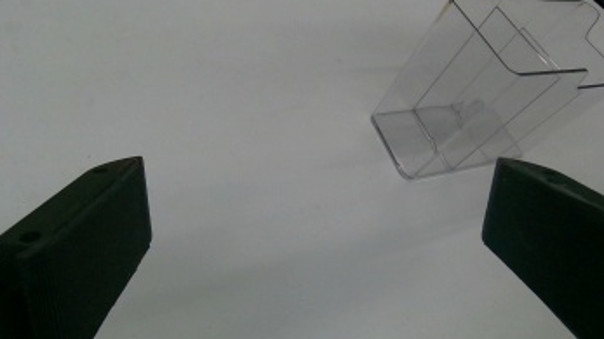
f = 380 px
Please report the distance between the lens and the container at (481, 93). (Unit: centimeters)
Looks like 19.9 centimeters.
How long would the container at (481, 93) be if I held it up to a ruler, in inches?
It's 6.4 inches long.
